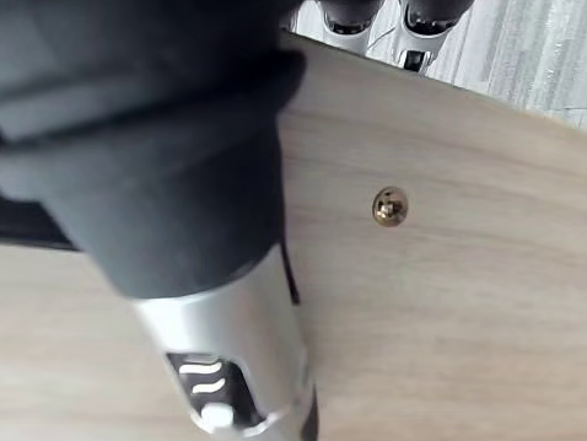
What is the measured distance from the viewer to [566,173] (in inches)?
3.59

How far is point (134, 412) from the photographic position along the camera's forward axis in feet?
0.24

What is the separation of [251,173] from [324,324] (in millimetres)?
39

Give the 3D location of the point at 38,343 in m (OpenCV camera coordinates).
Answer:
(-0.046, 0.022, 0.069)

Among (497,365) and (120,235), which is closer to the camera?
(120,235)

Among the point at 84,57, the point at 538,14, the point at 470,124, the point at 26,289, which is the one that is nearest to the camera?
the point at 84,57

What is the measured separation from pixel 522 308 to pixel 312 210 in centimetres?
6.2

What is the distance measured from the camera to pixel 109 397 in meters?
0.07

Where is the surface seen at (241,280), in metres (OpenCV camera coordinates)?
(-0.008, 0.009, 0.057)

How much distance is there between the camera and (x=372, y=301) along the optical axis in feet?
0.26

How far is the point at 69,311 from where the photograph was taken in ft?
0.22

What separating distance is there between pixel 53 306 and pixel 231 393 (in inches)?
1.38

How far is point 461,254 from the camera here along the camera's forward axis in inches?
3.42

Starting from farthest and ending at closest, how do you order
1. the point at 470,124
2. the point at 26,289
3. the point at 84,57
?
the point at 470,124, the point at 26,289, the point at 84,57

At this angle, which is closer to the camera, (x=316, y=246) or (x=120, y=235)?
(x=120, y=235)

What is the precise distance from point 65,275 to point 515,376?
0.11 m

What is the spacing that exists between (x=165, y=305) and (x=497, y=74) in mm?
1065

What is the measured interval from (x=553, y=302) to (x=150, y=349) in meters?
0.10

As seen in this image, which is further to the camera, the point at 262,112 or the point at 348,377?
the point at 348,377

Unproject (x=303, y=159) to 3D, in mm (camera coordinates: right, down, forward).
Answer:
(2, -12, 75)

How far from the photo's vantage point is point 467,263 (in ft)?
0.29

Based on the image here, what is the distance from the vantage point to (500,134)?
0.09 m

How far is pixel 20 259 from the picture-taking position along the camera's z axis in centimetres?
6.1
